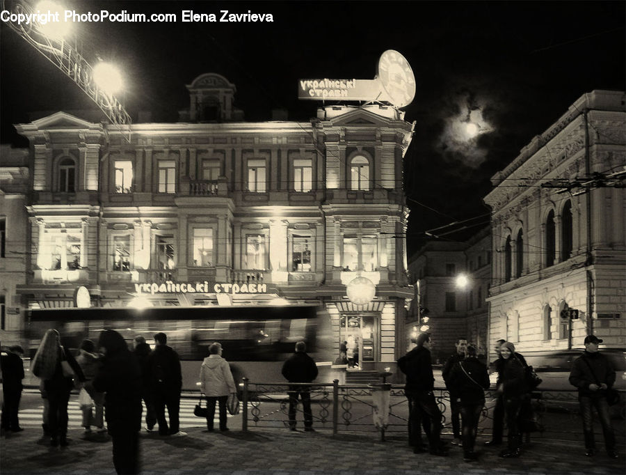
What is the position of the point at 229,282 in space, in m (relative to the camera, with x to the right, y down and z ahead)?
(-4.59, 2.46, 38.66)

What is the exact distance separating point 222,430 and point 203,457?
3052 mm

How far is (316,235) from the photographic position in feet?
130

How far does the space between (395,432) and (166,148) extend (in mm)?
29314

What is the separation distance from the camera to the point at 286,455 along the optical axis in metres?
11.4

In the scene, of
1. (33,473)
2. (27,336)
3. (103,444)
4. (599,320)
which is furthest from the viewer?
(599,320)

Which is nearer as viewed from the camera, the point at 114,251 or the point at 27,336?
the point at 27,336

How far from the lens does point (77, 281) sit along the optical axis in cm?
3944

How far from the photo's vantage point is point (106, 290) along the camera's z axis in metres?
39.2

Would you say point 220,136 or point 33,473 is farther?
point 220,136

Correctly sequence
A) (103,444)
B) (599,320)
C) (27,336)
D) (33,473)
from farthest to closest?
(599,320) > (27,336) > (103,444) > (33,473)

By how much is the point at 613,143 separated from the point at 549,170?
6.54 metres

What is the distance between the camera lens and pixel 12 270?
4025 centimetres

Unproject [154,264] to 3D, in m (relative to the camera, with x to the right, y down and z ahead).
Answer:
(-8.85, 1.50, 39.47)

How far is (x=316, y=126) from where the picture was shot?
39844mm

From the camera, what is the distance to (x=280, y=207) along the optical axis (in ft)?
130

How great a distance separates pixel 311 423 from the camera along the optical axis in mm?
14633

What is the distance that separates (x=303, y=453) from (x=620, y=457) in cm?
511

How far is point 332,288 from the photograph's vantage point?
38656 mm

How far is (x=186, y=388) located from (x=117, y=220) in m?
17.8

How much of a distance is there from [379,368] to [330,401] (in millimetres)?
23914

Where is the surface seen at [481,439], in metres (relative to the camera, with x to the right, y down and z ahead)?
(3.28, 3.93, 13.71)

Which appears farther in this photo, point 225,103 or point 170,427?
point 225,103
